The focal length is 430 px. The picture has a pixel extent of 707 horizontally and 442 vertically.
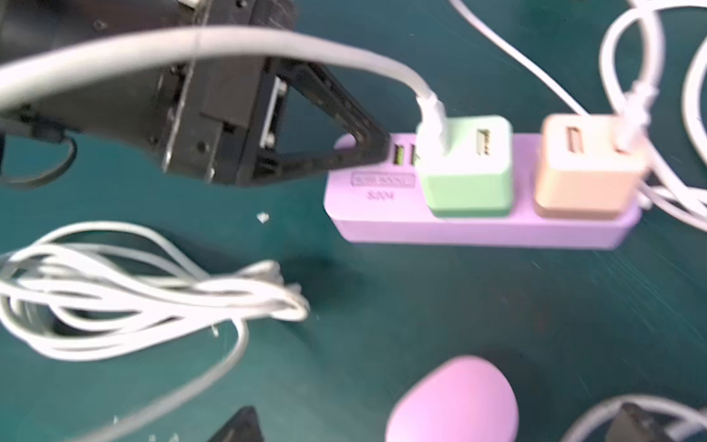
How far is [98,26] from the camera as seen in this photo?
0.519ft

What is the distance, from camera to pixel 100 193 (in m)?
0.319

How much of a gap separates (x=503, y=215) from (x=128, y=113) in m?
0.161

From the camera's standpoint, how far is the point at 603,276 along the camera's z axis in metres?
0.216

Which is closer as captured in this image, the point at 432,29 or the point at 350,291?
the point at 350,291

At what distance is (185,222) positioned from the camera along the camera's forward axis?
293mm

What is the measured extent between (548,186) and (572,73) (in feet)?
0.447

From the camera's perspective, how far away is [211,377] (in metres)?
0.251

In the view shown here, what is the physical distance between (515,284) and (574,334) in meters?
0.037

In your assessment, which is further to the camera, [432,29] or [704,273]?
[432,29]

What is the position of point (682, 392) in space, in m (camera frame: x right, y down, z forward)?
(0.157, 0.077, 0.188)

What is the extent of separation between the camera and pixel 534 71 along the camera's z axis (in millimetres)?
275

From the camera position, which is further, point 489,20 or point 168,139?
point 489,20

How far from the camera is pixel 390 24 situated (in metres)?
0.322

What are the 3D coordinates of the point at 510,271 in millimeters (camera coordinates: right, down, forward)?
(88, 26, 230)

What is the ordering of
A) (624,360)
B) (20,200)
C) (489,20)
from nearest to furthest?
(624,360) → (489,20) → (20,200)

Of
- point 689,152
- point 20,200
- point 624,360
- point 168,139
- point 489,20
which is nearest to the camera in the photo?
point 168,139

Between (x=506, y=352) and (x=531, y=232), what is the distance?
0.059 metres

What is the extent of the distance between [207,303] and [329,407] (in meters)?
0.076

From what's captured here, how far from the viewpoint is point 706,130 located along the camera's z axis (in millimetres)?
230

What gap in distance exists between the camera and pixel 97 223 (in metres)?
0.303

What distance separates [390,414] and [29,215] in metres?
0.265

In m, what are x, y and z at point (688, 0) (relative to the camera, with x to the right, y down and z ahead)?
(0.238, -0.146, 0.263)
